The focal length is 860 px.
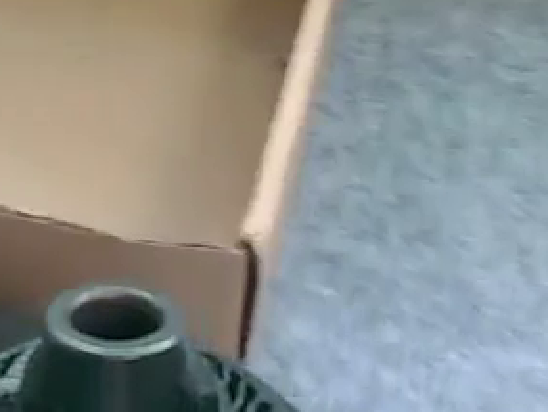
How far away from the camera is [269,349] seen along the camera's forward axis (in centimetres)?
24.7

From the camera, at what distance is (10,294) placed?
241 millimetres

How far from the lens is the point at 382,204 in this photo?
0.277m

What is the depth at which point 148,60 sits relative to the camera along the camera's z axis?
0.318 meters

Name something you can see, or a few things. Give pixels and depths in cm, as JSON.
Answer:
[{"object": "dark sleeve", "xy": [112, 403], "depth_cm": 11.0}]

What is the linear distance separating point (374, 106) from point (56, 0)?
13.2 centimetres

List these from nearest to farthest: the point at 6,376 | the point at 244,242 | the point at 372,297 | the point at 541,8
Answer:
the point at 6,376
the point at 244,242
the point at 372,297
the point at 541,8

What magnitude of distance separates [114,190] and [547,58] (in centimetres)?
16.1

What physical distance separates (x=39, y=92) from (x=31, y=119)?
0.53 inches

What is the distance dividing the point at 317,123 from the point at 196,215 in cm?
5.4

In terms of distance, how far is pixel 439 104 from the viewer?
0.991 feet

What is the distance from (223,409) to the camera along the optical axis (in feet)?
0.368

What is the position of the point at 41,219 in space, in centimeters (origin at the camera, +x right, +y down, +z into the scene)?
(-5.6, 0.3, 20.4)

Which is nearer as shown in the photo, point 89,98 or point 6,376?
point 6,376

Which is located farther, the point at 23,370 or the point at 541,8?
the point at 541,8

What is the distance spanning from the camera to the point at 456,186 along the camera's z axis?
281 mm

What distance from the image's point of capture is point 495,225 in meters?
0.273

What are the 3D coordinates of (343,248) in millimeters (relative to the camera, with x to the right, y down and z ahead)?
(21, 13, 267)
